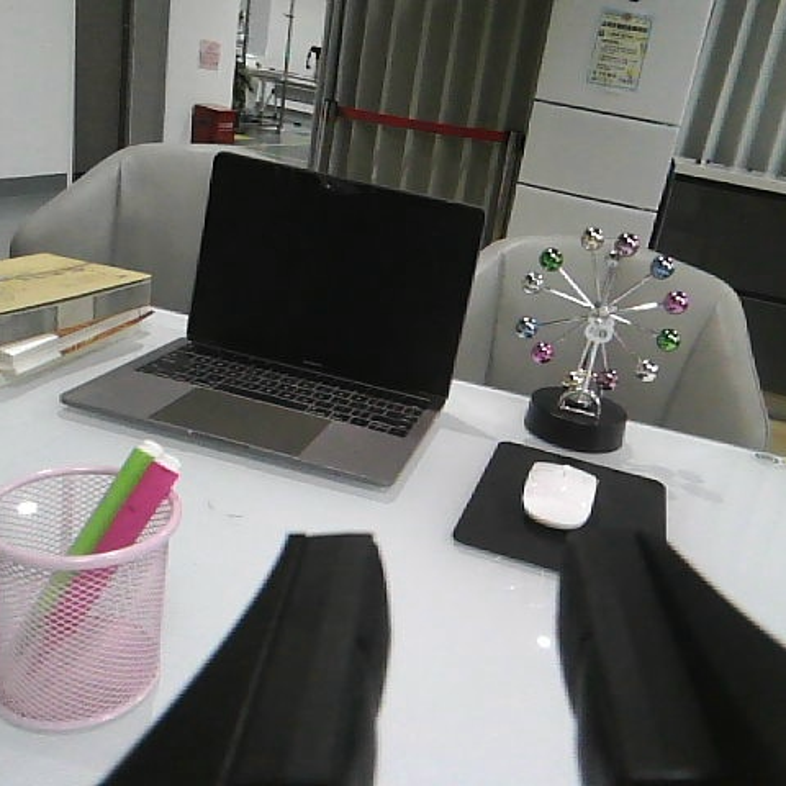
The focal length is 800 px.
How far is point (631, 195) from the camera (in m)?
3.189
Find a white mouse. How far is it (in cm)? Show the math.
Pixel: (559, 490)
Endpoints: (525, 487), (592, 504)
Span in pixels = sqrt((592 - 525)^2 + (504 - 487)^2) = 69 px
Physical span ≈ 5.5 cm
Distance = focal length * physical span / span in pixels = 800 * 5.5 / 69 = 63.8 cm
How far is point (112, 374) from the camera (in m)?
0.765
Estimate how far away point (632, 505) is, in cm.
71.7
